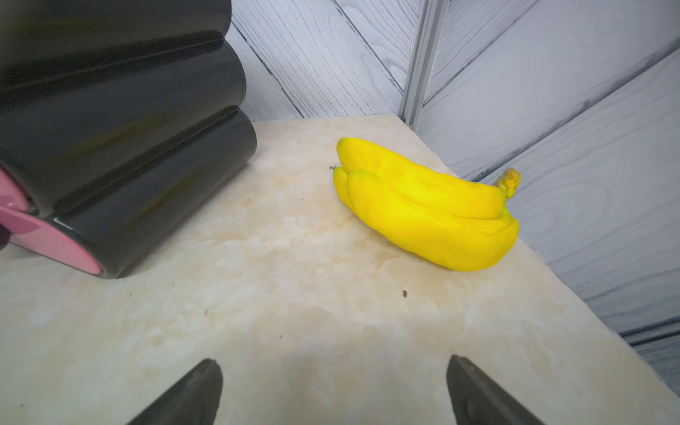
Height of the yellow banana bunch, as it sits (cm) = 6.5
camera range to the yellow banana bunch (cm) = 17.1
